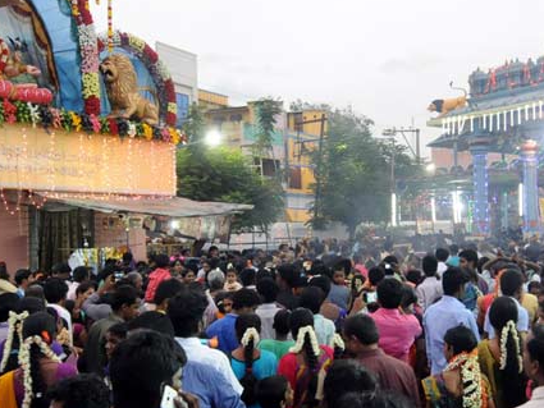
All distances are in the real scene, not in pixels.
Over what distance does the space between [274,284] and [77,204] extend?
33.9 ft

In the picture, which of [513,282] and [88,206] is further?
[88,206]

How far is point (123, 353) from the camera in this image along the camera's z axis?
2.54 metres

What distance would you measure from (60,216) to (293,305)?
12.9 metres

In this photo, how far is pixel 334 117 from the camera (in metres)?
40.7

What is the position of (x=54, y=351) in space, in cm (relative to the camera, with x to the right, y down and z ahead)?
(-146, 100, 491)

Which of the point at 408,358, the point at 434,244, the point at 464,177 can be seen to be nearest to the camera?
the point at 408,358

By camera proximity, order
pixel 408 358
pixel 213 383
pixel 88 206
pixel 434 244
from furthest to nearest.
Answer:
1. pixel 434 244
2. pixel 88 206
3. pixel 408 358
4. pixel 213 383

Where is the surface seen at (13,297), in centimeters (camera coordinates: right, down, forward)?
(-193, 71, 551)

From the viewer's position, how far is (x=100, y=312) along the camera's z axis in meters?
7.24

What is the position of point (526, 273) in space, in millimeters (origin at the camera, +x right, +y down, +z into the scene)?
(3373, 911, 9235)

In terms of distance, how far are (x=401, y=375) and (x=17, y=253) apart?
48.5 feet

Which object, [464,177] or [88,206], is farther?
[464,177]

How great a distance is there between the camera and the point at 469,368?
14.2 ft

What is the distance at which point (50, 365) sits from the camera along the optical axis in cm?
435

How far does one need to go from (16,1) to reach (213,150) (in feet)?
43.8

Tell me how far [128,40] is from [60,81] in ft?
7.78

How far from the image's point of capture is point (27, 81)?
17.3 metres

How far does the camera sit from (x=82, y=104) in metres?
18.1

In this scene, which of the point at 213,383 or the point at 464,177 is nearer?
the point at 213,383

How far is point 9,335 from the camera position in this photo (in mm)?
4766

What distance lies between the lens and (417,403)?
434 centimetres

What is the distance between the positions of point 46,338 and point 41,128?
13.7 meters
